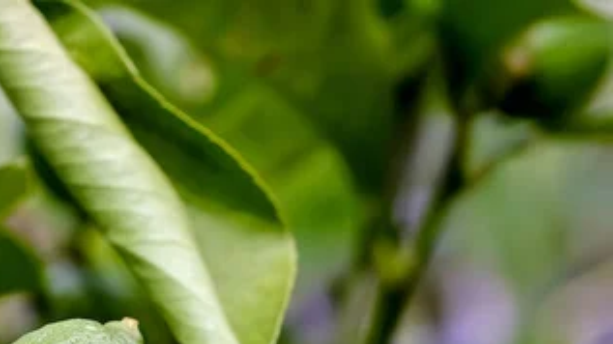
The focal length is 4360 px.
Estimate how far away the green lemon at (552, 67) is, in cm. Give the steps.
Opposite edges: (492, 67), (608, 67)
Actual size ≈ 2.4 cm
Apparent size = 608 - 492 = 116 px
Depth = focal length × actual size / apparent size = 4360 × 2.4 / 116 = 90.2 cm
